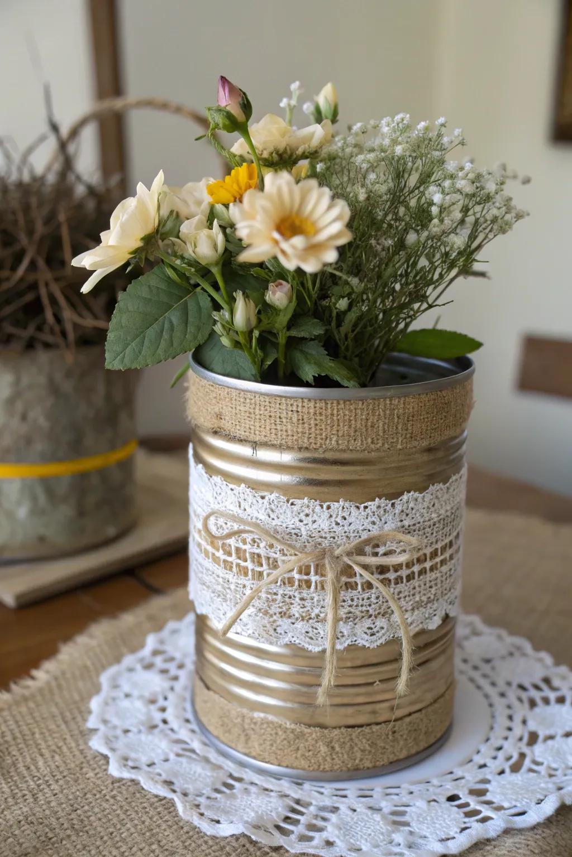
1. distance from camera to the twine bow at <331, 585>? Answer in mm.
Approx. 356 mm
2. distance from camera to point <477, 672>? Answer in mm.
Approx. 450 mm
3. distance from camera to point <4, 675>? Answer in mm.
Approx. 443 mm
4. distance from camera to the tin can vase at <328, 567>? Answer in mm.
Approx. 355 mm
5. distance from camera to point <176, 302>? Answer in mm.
Approx. 352 mm
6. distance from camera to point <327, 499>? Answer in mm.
Approx. 354 mm
